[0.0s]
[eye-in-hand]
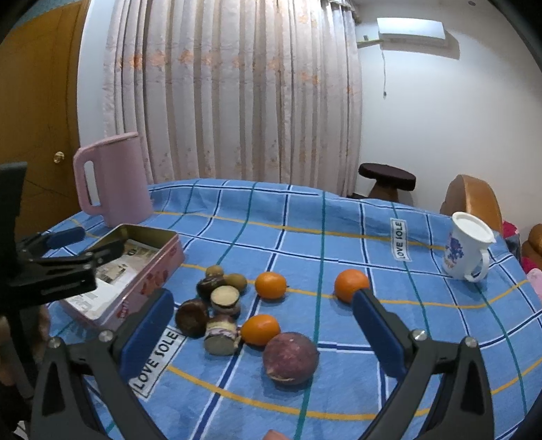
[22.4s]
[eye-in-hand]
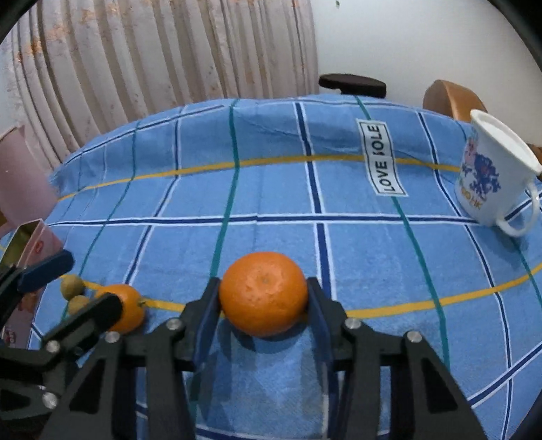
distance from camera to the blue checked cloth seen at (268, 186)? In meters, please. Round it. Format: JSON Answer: {"estimate_m": 0.20}
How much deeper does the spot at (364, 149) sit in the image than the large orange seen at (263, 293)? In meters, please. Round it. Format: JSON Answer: {"estimate_m": 0.11}
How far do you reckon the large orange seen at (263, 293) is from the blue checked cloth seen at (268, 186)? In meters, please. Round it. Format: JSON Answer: {"estimate_m": 0.12}
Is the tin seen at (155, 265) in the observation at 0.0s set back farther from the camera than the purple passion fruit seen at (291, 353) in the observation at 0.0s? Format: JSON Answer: {"estimate": true}
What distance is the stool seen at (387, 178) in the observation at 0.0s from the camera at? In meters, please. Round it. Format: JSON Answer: {"estimate_m": 1.77}
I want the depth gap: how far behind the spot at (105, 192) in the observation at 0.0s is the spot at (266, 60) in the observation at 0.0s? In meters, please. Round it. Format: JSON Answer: {"estimate_m": 0.76}
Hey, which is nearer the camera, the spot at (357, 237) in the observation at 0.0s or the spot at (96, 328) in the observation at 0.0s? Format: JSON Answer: {"estimate": "spot at (96, 328) in the observation at 0.0s"}
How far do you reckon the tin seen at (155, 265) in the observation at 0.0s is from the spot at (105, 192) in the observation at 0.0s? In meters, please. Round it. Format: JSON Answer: {"estimate_m": 0.29}
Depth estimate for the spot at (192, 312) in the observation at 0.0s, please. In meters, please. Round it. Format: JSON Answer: {"estimate_m": 0.20}
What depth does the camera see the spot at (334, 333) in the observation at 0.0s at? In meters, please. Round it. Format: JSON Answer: {"estimate_m": 0.21}
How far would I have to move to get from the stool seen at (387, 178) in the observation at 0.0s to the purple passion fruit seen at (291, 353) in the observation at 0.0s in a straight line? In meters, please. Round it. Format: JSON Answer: {"estimate_m": 2.01}
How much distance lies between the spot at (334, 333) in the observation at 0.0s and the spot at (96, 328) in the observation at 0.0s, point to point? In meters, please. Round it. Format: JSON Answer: {"estimate_m": 0.26}
